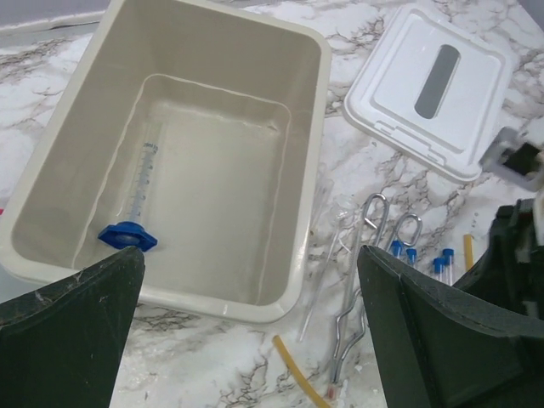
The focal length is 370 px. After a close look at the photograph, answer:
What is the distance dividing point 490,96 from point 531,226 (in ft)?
1.32

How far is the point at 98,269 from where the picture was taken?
4.47 inches

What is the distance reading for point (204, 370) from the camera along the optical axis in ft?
1.19

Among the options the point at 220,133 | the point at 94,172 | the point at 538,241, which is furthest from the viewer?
the point at 220,133

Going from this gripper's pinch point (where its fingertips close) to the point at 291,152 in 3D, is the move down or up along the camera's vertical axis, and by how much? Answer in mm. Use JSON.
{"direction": "up", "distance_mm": 76}

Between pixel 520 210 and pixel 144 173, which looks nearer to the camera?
pixel 520 210

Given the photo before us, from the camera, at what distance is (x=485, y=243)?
0.48 metres

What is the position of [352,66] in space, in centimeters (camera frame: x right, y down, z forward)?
(12.2, -20.9, 56.2)

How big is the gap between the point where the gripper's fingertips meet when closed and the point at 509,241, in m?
0.20

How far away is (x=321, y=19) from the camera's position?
1.943ft

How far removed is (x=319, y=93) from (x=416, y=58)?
323 millimetres

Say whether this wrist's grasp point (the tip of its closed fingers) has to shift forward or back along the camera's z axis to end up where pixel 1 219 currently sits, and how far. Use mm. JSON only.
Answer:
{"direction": "forward", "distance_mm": 97}

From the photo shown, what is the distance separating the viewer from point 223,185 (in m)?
0.44

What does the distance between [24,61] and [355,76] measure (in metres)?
0.45

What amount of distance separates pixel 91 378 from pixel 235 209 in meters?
0.33

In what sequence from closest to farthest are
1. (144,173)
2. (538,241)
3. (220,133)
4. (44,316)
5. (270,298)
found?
1. (44,316)
2. (538,241)
3. (270,298)
4. (144,173)
5. (220,133)

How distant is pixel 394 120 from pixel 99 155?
15.16 inches

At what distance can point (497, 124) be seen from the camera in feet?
1.86

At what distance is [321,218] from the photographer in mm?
448

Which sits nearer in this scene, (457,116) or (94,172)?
(94,172)

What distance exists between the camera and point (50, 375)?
0.274 feet

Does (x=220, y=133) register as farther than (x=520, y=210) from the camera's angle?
Yes

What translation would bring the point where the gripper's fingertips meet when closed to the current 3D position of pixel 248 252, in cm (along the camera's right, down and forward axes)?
(-1.8, 3.4, 26.5)

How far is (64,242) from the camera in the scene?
1.051ft

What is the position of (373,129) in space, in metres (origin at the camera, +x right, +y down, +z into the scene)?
(0.140, -0.102, 0.508)

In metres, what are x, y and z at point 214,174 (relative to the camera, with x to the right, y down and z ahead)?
(-0.069, -0.035, 0.445)

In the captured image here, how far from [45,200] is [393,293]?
27.0 cm
